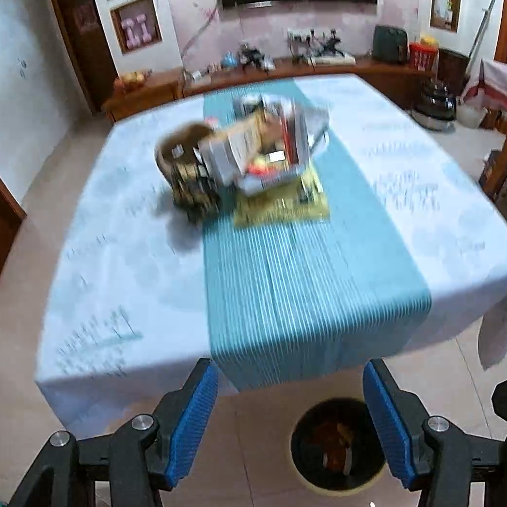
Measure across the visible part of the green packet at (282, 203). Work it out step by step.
Real size ≈ 11.5 cm
Edge pixels: (233, 222), (321, 189)
Apparent size = √((321 - 233)² + (222 - 189)²) = 94 px
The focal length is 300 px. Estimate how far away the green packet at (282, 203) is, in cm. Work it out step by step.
Distance from the camera = focal length · real size / apparent size = 300 · 11.5 / 94 = 36.7 cm
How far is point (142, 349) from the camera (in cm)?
26.9
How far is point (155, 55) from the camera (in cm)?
133.6
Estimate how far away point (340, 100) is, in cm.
52.9
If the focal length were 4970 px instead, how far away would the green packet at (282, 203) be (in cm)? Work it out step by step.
Distance from the camera = focal length · real size / apparent size = 4970 · 11.5 / 94 = 608.0 cm
